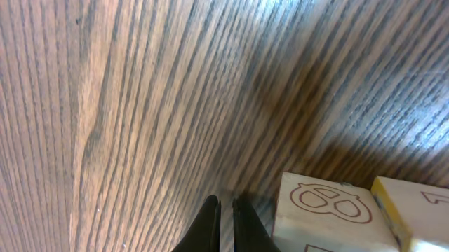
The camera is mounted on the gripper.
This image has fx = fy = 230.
(1) The red-line drawing near x=331, y=197: lateral and vertical shift needed to align the TCP?
Solution: You'd go 34 millimeters to the right and 21 millimeters up.
(2) How far must the fingertips go to be at the pretzel block near x=330, y=219?
Solution: My estimate: 46 millimeters.
(3) How far into the scene is the red-line drawing near x=331, y=197, counting from the camera?
Solution: The red-line drawing near x=331, y=197 sits about 71 millimeters away.
